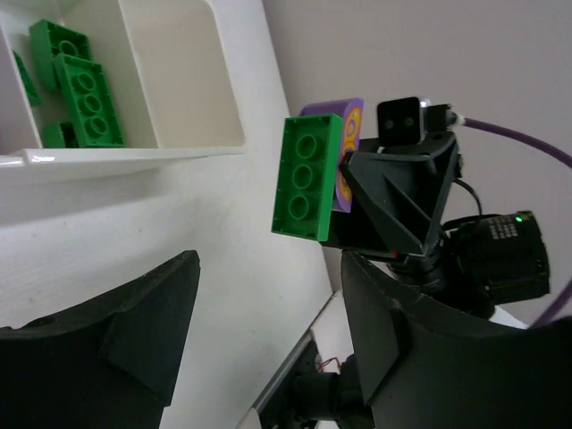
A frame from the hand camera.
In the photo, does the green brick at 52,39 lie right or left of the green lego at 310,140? left
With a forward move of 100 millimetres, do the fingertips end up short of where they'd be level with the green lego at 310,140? no
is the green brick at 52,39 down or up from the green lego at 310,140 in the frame up
